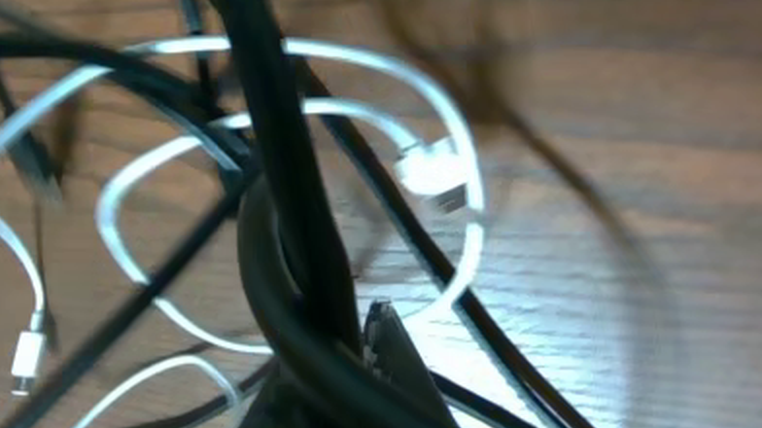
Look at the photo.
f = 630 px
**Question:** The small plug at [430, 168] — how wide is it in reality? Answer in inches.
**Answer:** 0.7 inches

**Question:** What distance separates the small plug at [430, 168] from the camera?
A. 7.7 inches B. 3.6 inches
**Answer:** A. 7.7 inches

